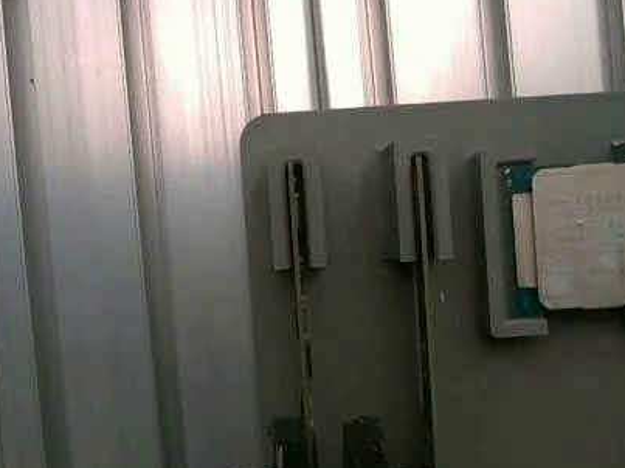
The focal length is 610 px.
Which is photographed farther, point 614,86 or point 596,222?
point 614,86

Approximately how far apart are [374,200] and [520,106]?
5.6cm

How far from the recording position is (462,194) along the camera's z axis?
0.196 meters

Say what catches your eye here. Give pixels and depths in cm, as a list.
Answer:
- ram [301, 301]: 18.2 cm
- grey holder [568, 412]: 19.9 cm
- square silver CPU chip [594, 233]: 18.6 cm

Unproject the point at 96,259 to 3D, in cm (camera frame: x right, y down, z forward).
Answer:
(-7.3, 0.9, 20.2)

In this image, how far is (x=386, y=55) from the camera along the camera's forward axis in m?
0.207

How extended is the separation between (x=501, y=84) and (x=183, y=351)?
0.139 metres

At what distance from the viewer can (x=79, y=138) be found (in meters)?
0.203

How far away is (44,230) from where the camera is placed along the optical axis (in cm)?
20.2

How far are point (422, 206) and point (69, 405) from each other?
13.4 cm

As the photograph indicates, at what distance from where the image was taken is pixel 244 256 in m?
0.202

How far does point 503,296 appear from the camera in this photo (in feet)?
0.617

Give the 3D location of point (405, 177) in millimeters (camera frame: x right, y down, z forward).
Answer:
(26, -16, 176)

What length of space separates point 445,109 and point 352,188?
0.040 metres

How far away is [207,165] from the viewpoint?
20.3 cm

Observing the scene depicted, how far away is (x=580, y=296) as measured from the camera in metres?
0.186
